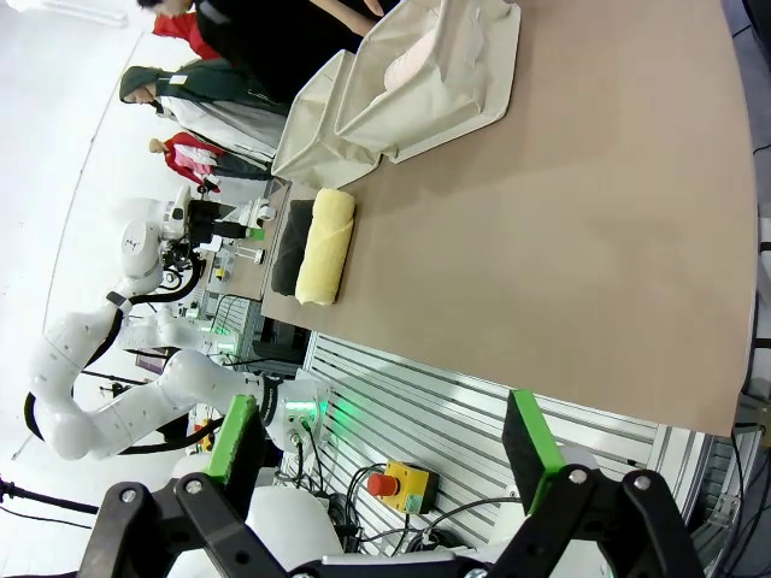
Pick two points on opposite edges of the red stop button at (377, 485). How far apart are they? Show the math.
Real size ~ 5.2 cm
Endpoints: (366, 485), (399, 485)
Size in pixels = 399 - 366 = 33 px
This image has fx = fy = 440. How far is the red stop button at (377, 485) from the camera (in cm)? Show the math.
Depth = focal length * real size / size in pixels = 440 * 5.2 / 33 = 69.3 cm
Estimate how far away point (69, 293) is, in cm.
372.2
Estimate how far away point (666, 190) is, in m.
0.311
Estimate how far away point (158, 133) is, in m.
4.147
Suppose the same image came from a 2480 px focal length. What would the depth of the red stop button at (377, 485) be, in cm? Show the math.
Depth = focal length * real size / size in pixels = 2480 * 5.2 / 33 = 390.8 cm
